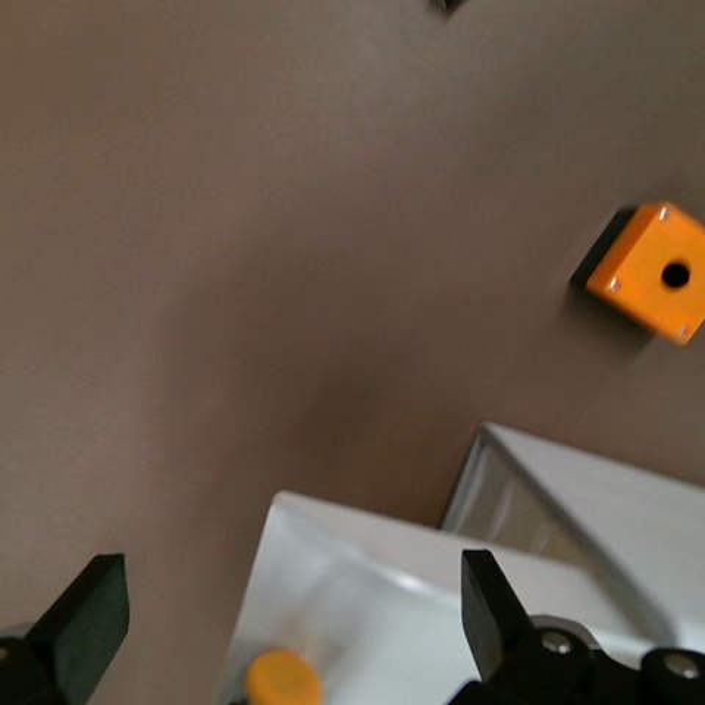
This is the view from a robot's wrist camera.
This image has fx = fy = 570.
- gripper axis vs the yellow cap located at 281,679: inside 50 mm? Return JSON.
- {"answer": false}
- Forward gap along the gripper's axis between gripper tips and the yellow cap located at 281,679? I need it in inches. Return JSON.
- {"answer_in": 3.9}
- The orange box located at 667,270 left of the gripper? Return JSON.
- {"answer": false}
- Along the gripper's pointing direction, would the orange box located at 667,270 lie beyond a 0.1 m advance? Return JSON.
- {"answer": true}
